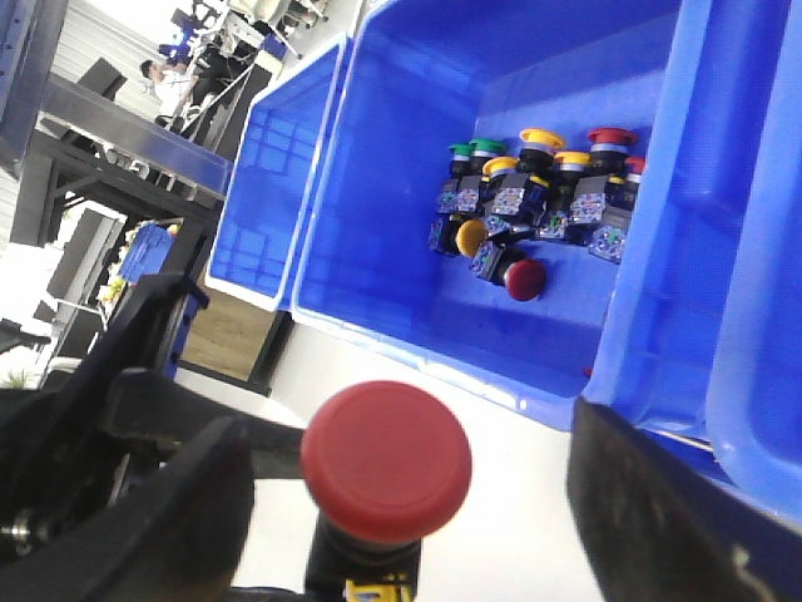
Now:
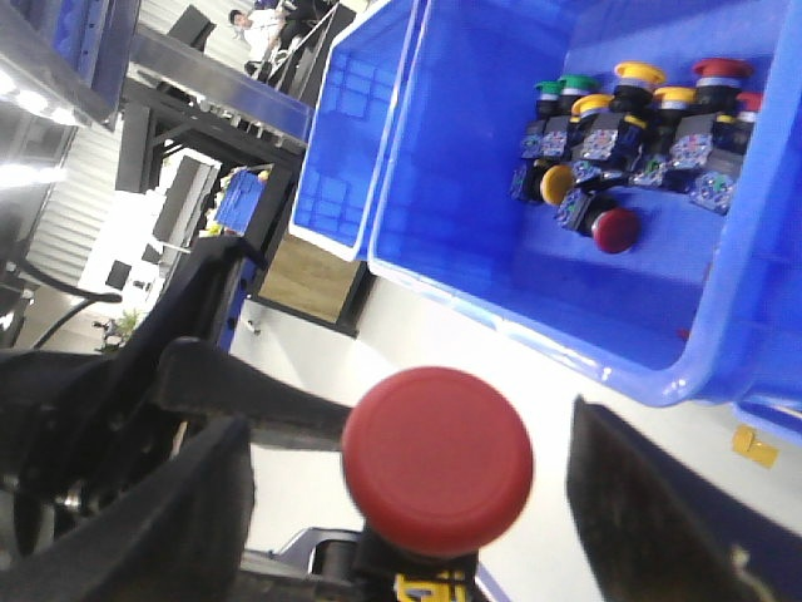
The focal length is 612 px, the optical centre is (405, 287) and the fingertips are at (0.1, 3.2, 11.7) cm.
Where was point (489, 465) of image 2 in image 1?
[434, 463]
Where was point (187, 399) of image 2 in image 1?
[137, 426]
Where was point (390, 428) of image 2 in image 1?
[345, 434]
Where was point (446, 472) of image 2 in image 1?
[397, 470]
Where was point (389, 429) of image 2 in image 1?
[345, 435]
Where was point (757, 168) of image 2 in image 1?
[644, 218]
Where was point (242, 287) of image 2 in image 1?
[185, 323]
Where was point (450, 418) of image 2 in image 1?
[398, 424]
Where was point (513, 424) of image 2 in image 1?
[454, 429]
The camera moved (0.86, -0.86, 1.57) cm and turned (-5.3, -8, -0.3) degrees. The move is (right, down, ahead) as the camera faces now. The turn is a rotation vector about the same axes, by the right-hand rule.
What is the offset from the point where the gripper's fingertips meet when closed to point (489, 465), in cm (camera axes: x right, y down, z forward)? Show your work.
Match in image 1: (434, 463)
Lens distortion: small
With the camera's turn undone = (434, 463) rotated by (5.3, 8, 0.3) degrees = (518, 406)
Parallax in y = 406 - 465 = -59 px
Pixels from centre = 406 - 287 = 119 px
Depth = (focal length × move down - pixels from centre × move ahead) / parallax = (612 × (-0.86) - 119 × 1.57) / (-59) = (-526.32 - 186.83) / (-59) = -713.15 / (-59) = 12.1 cm
Right of the camera = (x - centre x) × depth / focal length = (489 - 405) × 12.1 / 612 = 1.7 cm
Down from the camera = (y - centre y) × depth / focal length = (465 - 287) × 12.1 / 612 = 3.5 cm
Offset = (right, down, depth) - fingertips = (1.7, 3.5, 12.1) - (0.1, 3.2, 11.7) = (1.6, 0.3, 0.4) cm
Would closing now pinch that exact spot? yes
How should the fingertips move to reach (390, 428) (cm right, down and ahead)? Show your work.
Match in image 1: (345, 434)
Lens distortion: small
With the camera's turn undone = (345, 434) rotated by (5.3, 8, 0.3) degrees = (430, 375)
Parallax in y = 375 - 428 = -53 px
Pixels from centre = 375 - 287 = 88 px
Depth = (focal length × move down - pixels from centre × move ahead) / parallax = (612 × (-0.86) - 88 × 1.57) / (-53) = (-526.32 - 138.16) / (-53) = -664.48 / (-53) = 12.5 cm
Right of the camera = (x - centre x) × depth / focal length = (390 - 405) × 12.5 / 612 = -0.3 cm
Down from the camera = (y - centre y) × depth / focal length = (428 - 287) × 12.5 / 612 = 2.9 cm
Offset = (right, down, depth) - fingertips = (-0.3, 2.9, 12.5) - (0.1, 3.2, 11.7) = (-0.4, -0.3, 0.8) cm
Would closing now pinch that exact spot? maybe
